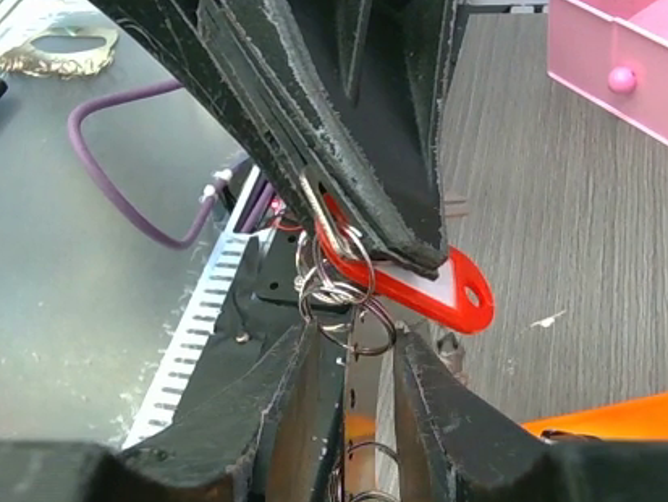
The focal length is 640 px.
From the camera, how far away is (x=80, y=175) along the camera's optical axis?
562 mm

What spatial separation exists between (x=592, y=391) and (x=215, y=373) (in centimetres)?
22.8

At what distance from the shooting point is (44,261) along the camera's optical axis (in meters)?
0.51

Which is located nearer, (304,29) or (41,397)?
(304,29)

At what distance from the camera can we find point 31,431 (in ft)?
1.36

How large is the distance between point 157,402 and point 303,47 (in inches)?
13.12

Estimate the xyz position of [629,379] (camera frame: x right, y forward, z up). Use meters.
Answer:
(0.166, 0.345, -0.072)

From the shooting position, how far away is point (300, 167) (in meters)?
0.13

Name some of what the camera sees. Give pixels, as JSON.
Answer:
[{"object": "keyring", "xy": [335, 303]}]

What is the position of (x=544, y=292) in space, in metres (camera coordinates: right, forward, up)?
(0.132, 0.392, -0.026)

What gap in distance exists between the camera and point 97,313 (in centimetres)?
46.1

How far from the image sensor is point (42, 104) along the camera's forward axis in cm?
64.2

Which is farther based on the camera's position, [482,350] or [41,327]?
[41,327]

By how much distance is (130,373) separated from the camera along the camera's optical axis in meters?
0.42

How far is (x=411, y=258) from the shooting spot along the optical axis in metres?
0.12

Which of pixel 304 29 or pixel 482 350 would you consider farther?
pixel 482 350

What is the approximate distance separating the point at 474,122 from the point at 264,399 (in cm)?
43.7

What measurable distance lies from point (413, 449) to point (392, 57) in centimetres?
9.3
